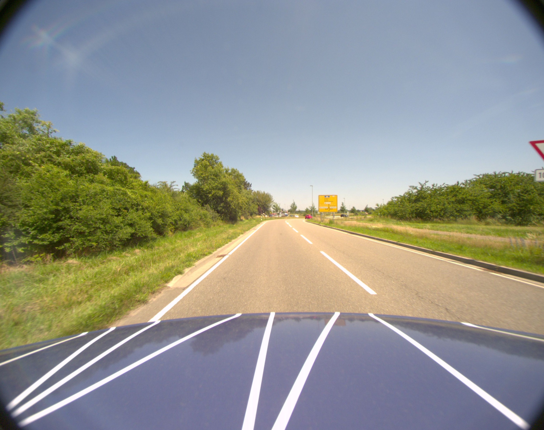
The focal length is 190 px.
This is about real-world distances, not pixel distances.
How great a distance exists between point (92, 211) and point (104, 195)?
3.52ft

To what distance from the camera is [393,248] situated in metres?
9.36

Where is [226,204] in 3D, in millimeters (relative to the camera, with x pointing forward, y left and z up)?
(27879, 6765, 1812)

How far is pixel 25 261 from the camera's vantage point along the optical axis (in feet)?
18.2

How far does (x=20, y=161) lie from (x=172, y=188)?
13.8 metres

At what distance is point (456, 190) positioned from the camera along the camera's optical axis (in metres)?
32.3

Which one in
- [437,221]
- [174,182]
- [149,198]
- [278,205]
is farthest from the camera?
[278,205]

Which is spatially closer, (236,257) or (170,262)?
(170,262)

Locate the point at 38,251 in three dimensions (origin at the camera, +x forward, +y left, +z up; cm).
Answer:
(577, 709, -104)

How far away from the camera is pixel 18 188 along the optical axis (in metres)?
6.63

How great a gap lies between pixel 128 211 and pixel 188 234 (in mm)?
5803

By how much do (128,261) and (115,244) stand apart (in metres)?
0.87

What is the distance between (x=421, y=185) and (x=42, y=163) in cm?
4486

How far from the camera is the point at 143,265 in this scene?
19.4 ft

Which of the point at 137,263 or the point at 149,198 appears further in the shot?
the point at 149,198

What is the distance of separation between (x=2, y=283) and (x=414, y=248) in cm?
1318

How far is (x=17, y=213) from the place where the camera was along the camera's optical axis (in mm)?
5824

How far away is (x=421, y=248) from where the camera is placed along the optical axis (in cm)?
845

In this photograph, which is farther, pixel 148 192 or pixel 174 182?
pixel 174 182

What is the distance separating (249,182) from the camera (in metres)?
62.4

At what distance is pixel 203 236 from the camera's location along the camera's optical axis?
42.4 ft

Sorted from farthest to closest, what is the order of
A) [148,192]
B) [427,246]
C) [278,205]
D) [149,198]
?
[278,205], [148,192], [149,198], [427,246]

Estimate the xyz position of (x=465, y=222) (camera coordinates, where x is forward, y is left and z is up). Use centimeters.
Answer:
(2866, -2890, -82)
